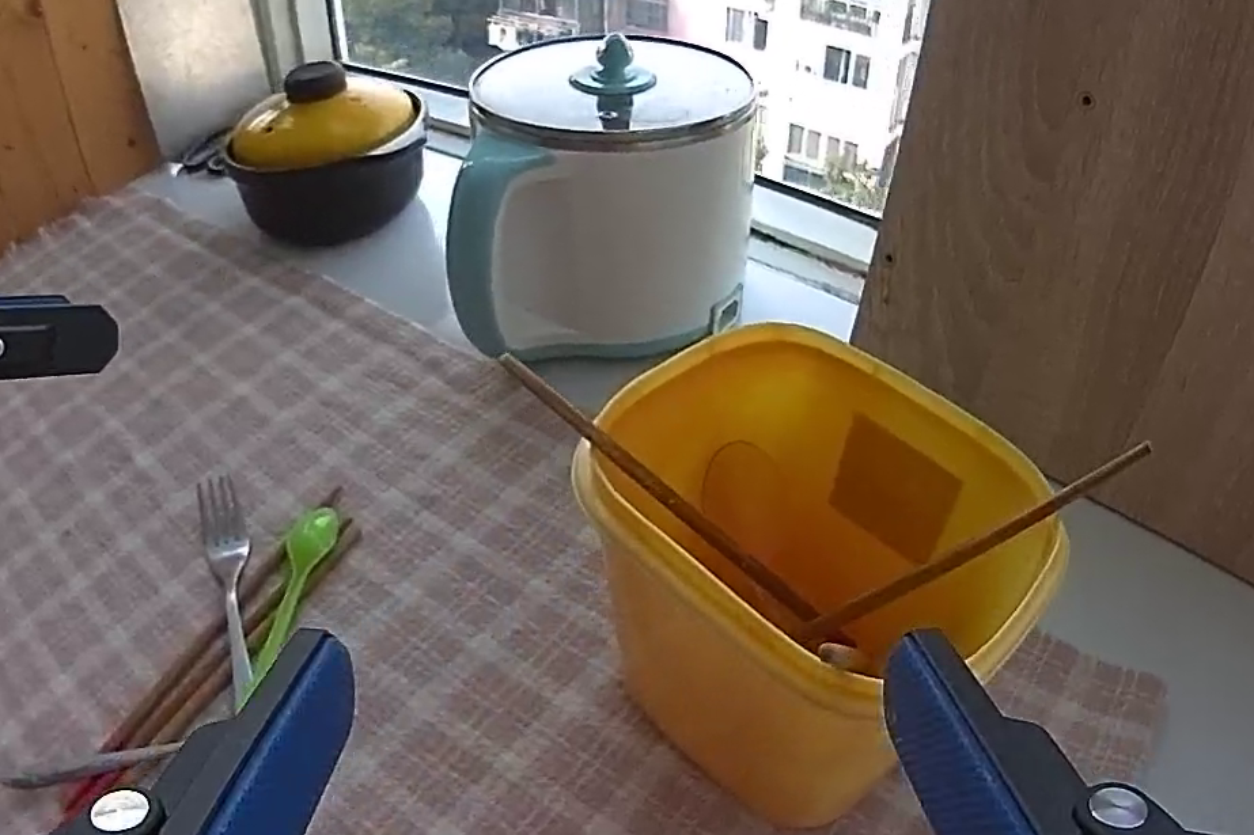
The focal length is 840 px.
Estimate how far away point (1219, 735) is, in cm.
30.6
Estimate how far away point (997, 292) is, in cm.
40.8
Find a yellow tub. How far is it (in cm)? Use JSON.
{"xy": [821, 460], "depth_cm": 32.0}
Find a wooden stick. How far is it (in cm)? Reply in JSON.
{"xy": [978, 546], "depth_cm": 23.9}
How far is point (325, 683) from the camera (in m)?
0.106
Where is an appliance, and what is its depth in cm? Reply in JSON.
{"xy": [602, 185], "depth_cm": 41.4}
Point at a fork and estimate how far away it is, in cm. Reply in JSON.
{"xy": [224, 534], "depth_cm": 39.6}
